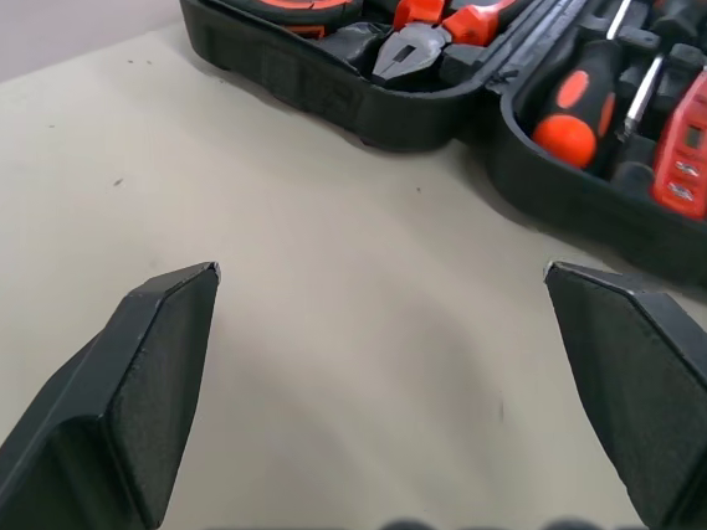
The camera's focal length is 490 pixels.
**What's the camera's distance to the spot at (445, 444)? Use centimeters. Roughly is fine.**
12 centimeters

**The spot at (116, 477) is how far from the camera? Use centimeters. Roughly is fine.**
6 centimeters

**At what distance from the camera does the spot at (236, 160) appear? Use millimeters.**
178 millimeters

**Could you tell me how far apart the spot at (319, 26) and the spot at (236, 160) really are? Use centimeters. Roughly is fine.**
7 centimeters

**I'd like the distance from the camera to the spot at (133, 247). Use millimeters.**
148 millimeters

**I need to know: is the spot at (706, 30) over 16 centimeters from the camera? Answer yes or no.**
Yes

